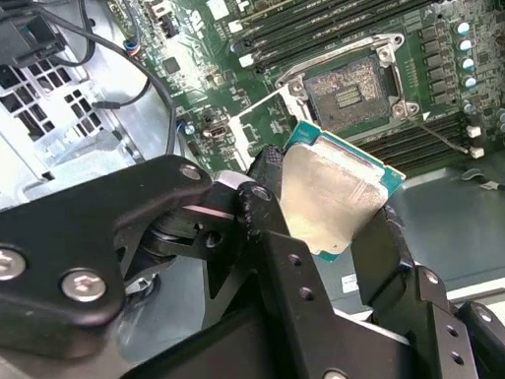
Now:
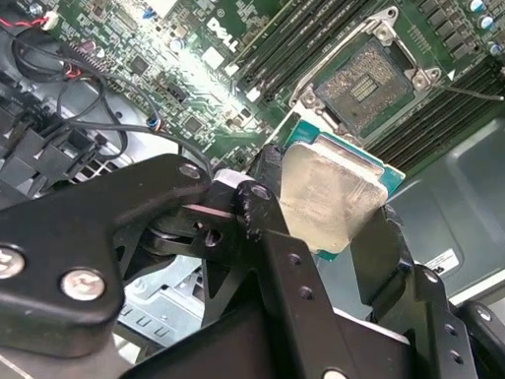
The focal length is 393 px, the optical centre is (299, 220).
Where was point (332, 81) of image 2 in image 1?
[323, 78]
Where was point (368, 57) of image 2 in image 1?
[363, 70]
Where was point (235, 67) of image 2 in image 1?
[238, 27]
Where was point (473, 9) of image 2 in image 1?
[463, 66]
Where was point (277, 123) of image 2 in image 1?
[257, 98]
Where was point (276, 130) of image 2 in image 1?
[254, 104]
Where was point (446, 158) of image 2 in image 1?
hidden
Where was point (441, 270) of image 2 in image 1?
hidden
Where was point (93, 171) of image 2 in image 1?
[41, 70]
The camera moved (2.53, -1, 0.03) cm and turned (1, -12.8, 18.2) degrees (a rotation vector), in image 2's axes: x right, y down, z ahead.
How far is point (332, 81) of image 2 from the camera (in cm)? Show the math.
Match in image 1: (323, 78)
Lens distortion: small
With the camera's turn undone = (323, 78) rotated by (-1, 12.8, -18.2) degrees = (365, 68)
Parallax in x = 365 − 332 = 33 px
Pixels from centre = 365 − 299 = 66 px
Depth = (focal length × move right − pixels from centre × move ahead) / parallax = (393 × 2.53 − 66 × 0.03) / 33 = (994.29 − 1.98) / 33 = 992.31 / 33 = 30.1 cm
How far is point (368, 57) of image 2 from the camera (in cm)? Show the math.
Match in image 1: (363, 70)
Lens distortion: small
With the camera's turn undone = (363, 70) rotated by (-1, 12.8, -18.2) degrees = (403, 43)
Parallax in x = 403 − 368 = 35 px
Pixels from centre = 403 − 299 = 104 px
Depth = (focal length × move right − pixels from centre × move ahead) / parallax = (393 × 2.53 − 104 × 0.03) / 35 = (994.29 − 3.12) / 35 = 991.17 / 35 = 28.3 cm
